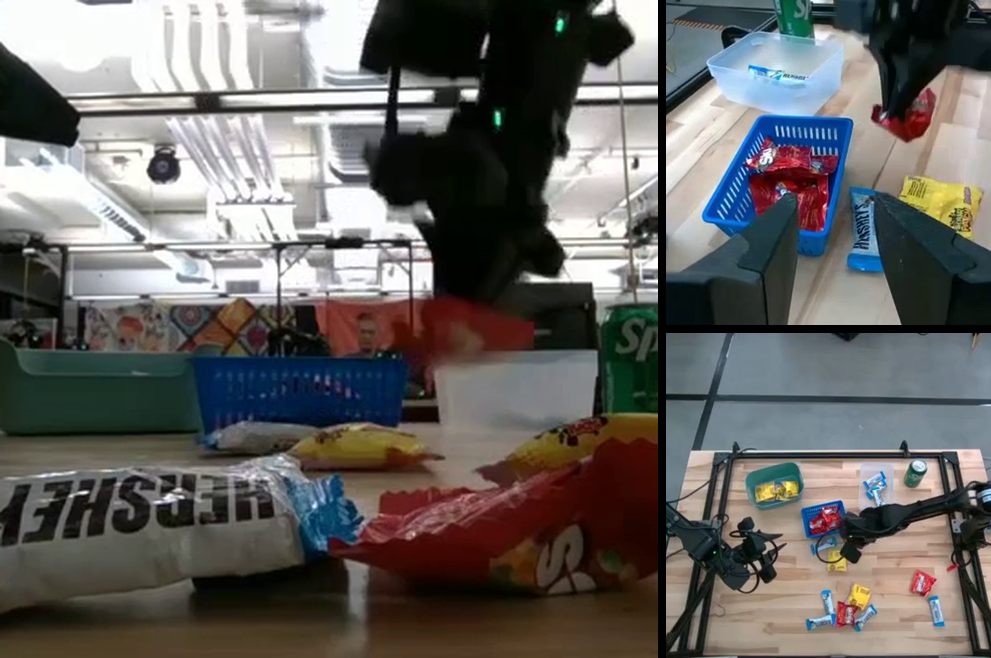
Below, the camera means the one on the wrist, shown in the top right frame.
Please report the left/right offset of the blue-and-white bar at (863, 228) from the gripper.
right 1.6 inches

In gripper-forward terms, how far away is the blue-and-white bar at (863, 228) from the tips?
6.2 inches

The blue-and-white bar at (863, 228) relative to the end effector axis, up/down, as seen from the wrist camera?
down 4.5 inches

